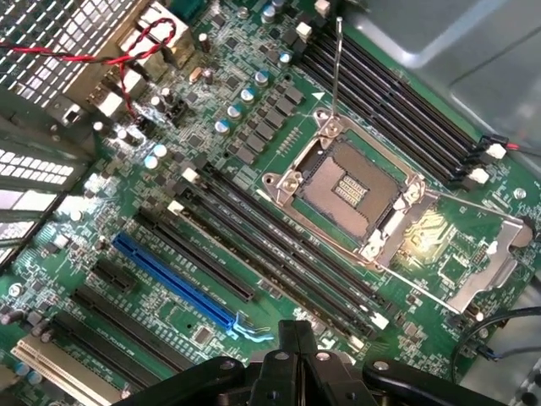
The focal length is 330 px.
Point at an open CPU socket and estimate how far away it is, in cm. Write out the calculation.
Pixel: (351, 186)
Opposite edges: (300, 152), (402, 232)
Size in the image = √((402 − 300)² + (232 − 152)²) = 130 px
Real size ≈ 8.5 cm
Depth = focal length × real size ÷ size in the image = 330 × 8.5 ÷ 130 = 21.6 cm
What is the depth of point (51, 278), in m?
0.208
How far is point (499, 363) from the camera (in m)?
0.242
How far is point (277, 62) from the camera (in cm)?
22.1
